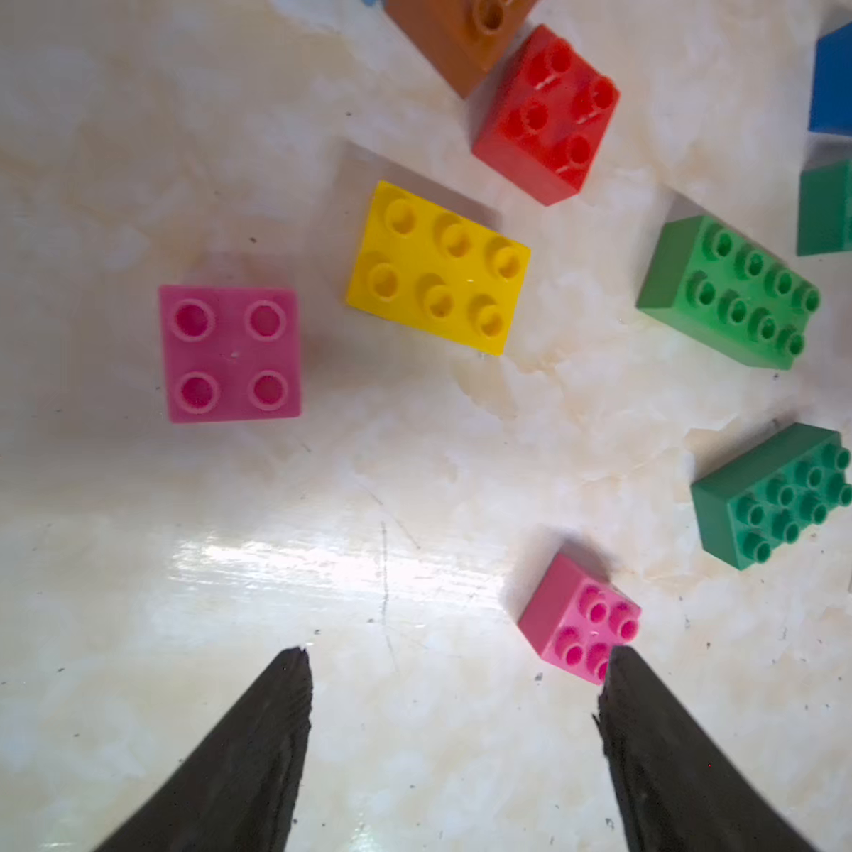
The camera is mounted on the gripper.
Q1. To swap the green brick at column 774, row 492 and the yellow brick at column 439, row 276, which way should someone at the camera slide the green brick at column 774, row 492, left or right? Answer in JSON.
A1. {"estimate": "left"}

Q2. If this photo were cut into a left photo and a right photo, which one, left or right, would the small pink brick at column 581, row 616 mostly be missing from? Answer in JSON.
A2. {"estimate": "left"}

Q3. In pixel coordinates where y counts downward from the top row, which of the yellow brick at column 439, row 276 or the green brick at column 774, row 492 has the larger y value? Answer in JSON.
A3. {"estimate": "the green brick"}

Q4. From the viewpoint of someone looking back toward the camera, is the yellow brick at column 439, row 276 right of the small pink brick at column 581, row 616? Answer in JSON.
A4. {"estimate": "yes"}

